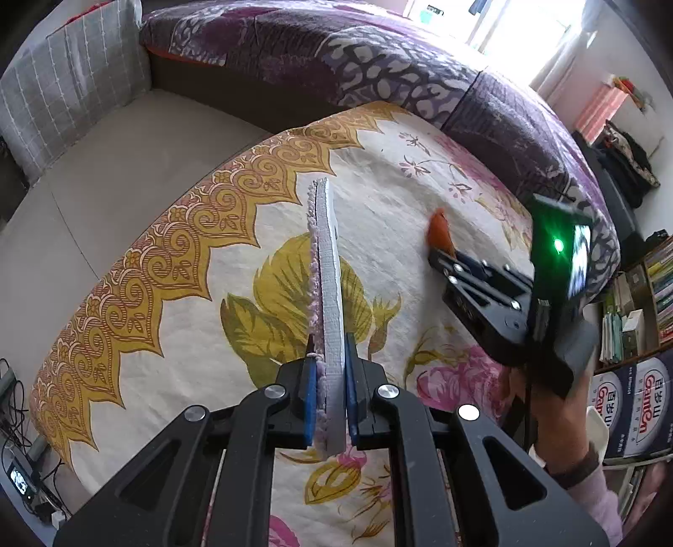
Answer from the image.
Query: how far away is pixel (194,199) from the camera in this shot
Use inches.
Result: 8.6
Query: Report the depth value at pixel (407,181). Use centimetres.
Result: 27.9
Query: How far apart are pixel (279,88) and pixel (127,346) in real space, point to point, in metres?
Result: 0.579
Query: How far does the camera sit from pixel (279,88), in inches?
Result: 18.3
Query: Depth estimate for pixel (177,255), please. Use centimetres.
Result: 19.4
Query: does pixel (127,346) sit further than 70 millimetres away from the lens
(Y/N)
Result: Y
